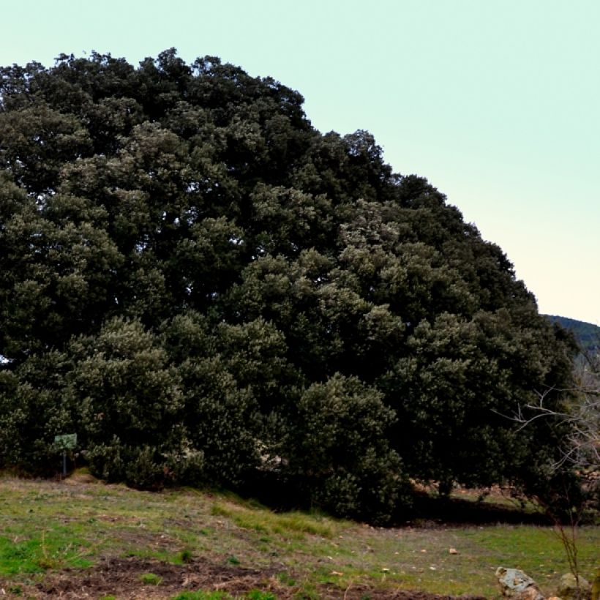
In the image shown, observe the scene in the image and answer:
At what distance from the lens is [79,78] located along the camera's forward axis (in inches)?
1083

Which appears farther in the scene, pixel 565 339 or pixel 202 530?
pixel 565 339

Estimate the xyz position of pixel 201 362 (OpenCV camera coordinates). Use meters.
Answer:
(-3.10, 1.97, 20.88)

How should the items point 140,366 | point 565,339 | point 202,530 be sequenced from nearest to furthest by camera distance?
point 202,530, point 140,366, point 565,339

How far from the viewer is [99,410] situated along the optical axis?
63.0 feet

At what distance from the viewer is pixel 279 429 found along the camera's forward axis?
20641 mm

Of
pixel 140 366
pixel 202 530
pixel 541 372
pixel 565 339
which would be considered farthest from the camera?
pixel 565 339

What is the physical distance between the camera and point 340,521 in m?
19.7

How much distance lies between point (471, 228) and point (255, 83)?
38.8 ft

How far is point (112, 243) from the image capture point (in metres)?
22.1

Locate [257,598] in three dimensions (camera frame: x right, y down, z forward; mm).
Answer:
(-582, 4122, 9156)

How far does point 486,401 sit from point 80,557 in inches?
615

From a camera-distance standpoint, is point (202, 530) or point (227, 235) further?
point (227, 235)

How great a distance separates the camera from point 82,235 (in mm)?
21391

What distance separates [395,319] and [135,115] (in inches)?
523

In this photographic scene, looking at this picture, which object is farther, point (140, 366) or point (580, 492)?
point (580, 492)

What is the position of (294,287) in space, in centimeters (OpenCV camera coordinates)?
(-19, -44, 2280)

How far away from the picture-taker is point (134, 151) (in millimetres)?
24250

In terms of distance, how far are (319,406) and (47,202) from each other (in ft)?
37.9

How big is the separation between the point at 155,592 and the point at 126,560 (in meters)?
1.54

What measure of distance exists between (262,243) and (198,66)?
33.6ft

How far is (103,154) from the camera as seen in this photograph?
24703 millimetres

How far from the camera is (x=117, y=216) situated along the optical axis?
23.1m
